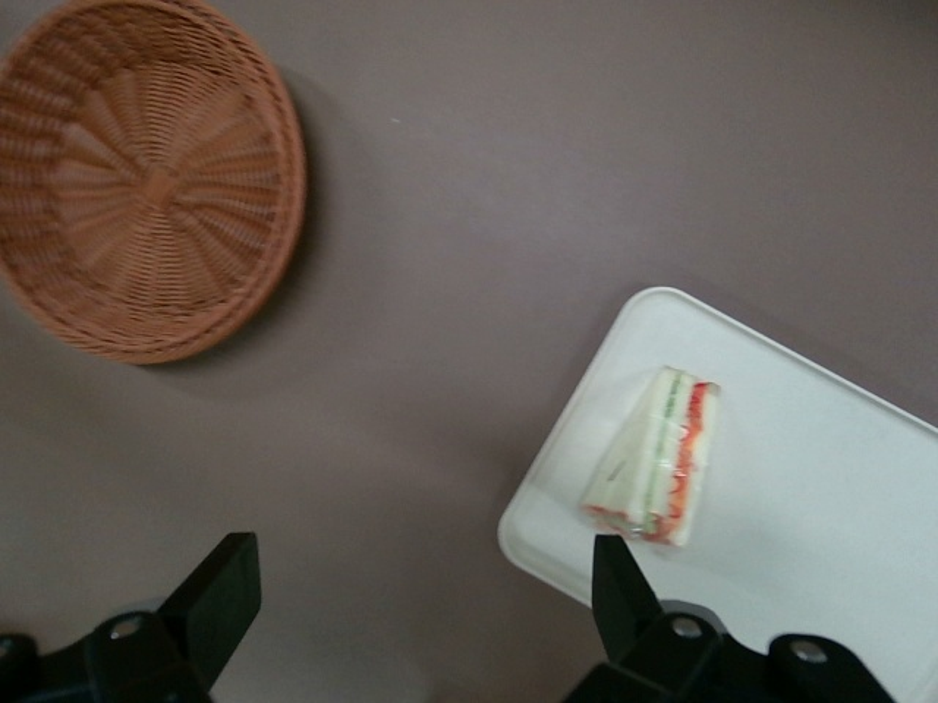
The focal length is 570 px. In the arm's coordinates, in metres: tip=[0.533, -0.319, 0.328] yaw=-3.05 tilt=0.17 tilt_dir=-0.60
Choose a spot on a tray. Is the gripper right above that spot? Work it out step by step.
Tray: pixel (815, 527)
Spot straight below the gripper: (506, 397)
Offset right in the image ≈ 0.250 m
Offset up in the image ≈ -0.106 m
Image right, in the arm's axes = (cos(yaw), sin(yaw)) = (cos(-3.05), sin(-3.05)) = (-0.996, -0.091)
Image up, in the arm's axes = (-sin(yaw), cos(yaw)) = (0.091, -0.996)
Move = offset right · image right + offset up · image up = 0.250 · (-0.996, -0.091) + (-0.106) · (0.091, -0.996) = (-0.259, 0.083) m
Goal = tip + move = (0.533, -0.319) + (-0.259, 0.083) = (0.274, -0.236) m
Length of the move = √((-0.259)² + 0.083²) = 0.272 m
Lined up (within 0.02 m)? 0.272 ≥ 0.02, so no
